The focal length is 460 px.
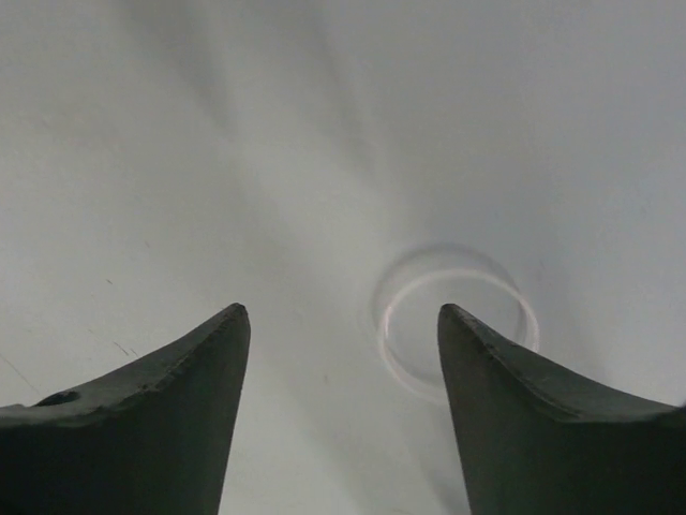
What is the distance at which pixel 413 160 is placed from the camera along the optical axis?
176 mm

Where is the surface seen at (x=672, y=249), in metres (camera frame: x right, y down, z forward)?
(0.126, -0.003, 0.175)

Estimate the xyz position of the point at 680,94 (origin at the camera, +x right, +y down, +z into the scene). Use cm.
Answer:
(11.4, -5.5, 15.5)

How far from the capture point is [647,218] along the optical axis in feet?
0.56

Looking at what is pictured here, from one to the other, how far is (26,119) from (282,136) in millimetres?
111

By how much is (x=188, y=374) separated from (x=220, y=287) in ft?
0.39

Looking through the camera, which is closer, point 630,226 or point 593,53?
point 593,53

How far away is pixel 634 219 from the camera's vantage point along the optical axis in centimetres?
17.3

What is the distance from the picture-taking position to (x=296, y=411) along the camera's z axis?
23.2cm

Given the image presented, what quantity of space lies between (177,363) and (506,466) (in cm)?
6.8

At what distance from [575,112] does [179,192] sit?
0.513ft

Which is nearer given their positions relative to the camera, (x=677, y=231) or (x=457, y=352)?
(x=457, y=352)

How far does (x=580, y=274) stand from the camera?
0.603 feet

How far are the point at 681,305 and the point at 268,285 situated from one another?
170mm

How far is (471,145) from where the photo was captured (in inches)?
6.72

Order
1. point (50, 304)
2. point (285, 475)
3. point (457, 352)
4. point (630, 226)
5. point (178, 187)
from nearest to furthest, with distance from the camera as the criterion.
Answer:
point (457, 352) < point (630, 226) < point (178, 187) < point (50, 304) < point (285, 475)

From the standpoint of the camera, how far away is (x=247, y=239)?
0.20 m

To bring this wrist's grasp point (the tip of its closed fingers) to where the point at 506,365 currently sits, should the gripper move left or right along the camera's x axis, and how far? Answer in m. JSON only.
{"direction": "right", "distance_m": 0.033}

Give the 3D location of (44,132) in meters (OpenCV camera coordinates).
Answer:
(-0.126, -0.053, 0.193)

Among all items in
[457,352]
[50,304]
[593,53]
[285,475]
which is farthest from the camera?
[285,475]

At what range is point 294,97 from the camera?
17.3cm

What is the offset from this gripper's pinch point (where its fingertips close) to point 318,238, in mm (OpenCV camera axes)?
(-10, -26, 45)

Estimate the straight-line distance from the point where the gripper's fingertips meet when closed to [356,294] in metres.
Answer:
0.05

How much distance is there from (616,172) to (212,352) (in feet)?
0.50

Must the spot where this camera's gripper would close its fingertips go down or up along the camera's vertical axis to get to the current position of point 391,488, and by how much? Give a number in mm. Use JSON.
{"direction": "down", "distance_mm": 105}

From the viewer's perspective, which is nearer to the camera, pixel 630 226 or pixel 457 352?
pixel 457 352

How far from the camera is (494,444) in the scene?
0.09 meters
